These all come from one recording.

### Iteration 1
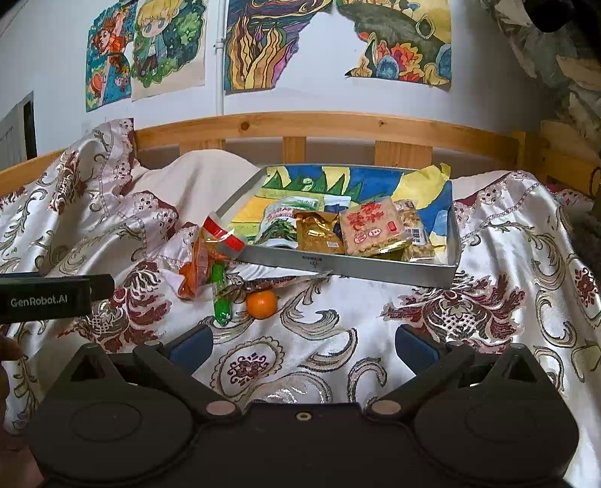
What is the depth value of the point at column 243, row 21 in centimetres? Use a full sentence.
The camera is separated from the point at column 243, row 21 by 51.0 cm.
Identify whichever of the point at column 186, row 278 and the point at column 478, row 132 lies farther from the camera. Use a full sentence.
From the camera's viewpoint, the farther of the point at column 186, row 278 and the point at column 478, row 132 is the point at column 478, row 132.
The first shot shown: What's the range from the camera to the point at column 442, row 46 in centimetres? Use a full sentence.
Seen from the camera, the point at column 442, row 46 lies at a depth of 45.1 cm.

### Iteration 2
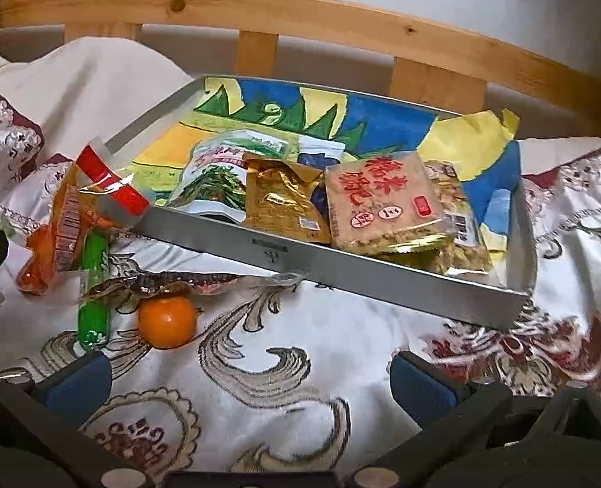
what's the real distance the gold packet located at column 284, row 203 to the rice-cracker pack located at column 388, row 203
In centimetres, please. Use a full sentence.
As the crow flies, the gold packet located at column 284, row 203 to the rice-cracker pack located at column 388, row 203 is 7.5 cm.
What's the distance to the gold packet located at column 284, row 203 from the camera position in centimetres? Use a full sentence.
Measured from the camera, the gold packet located at column 284, row 203 is 30.9 cm away.
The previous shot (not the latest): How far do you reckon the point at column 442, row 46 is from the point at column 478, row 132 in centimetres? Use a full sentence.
The direct distance between the point at column 442, row 46 and the point at column 478, row 132 works out to 21.9 cm.
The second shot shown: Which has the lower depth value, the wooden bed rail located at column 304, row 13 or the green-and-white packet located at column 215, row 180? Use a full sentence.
Looking at the wooden bed rail located at column 304, row 13 and the green-and-white packet located at column 215, row 180, the camera sits closer to the green-and-white packet.
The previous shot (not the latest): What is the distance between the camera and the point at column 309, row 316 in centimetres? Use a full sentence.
From the lens, the point at column 309, row 316 is about 27.4 cm away.
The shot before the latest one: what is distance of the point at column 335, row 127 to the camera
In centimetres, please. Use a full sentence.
As far as I can tell, the point at column 335, row 127 is 52.6 cm from the camera.
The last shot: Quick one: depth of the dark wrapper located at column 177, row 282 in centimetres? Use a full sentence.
The camera's distance to the dark wrapper located at column 177, row 282 comes out to 22.8 cm.
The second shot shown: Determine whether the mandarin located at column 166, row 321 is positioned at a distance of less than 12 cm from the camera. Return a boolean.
False
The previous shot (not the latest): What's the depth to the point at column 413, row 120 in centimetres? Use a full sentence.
The point at column 413, row 120 appears at a camera distance of 48.4 cm.
